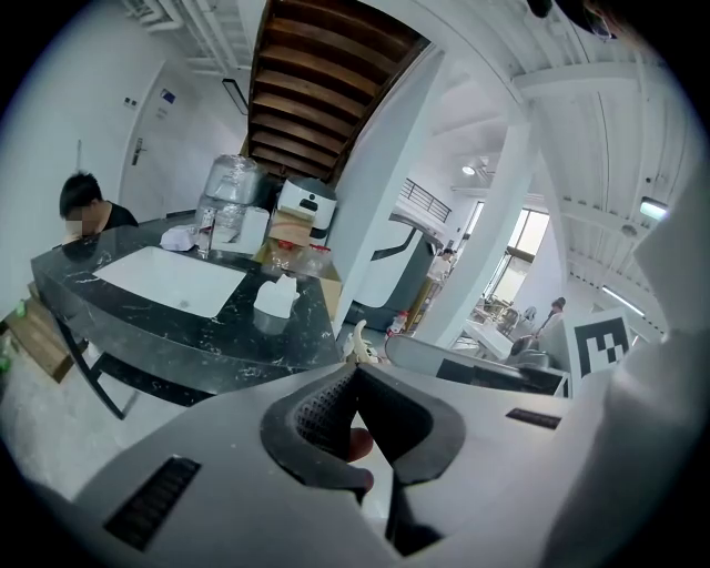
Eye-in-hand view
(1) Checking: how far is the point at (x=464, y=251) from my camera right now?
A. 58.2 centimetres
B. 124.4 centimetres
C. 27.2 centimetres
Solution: B
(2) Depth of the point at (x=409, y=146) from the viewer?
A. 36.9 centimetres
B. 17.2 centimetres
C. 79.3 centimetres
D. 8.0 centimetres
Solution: C
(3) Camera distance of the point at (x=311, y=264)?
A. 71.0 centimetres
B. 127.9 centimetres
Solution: B
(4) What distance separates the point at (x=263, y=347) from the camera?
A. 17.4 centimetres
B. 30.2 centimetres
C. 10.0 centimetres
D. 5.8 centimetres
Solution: B
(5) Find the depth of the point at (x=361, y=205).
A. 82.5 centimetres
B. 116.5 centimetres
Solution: B
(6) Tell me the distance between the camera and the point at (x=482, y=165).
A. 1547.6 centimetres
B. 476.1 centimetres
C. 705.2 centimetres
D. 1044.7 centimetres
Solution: B
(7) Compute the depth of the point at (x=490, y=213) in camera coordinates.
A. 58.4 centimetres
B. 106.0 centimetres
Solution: B
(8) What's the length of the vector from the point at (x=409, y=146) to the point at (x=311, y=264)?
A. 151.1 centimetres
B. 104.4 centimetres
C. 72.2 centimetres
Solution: B
